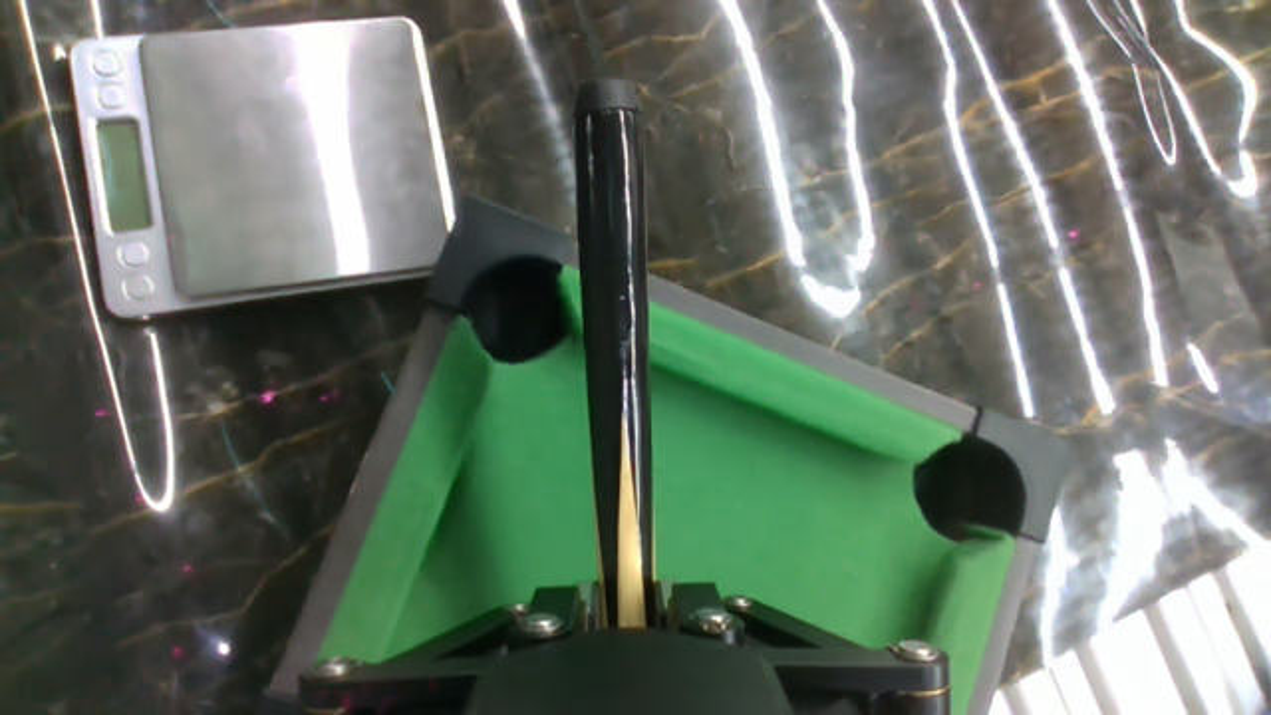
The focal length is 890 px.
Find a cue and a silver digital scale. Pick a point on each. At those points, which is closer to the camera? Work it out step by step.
Cue: pixel (606, 122), depth ≈ 15.2 cm
Silver digital scale: pixel (263, 132), depth ≈ 33.8 cm
Depths: 15.2 < 33.8
Closer to the camera: cue
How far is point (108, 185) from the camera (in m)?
0.326
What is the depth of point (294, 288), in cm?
33.4
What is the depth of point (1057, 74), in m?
0.419
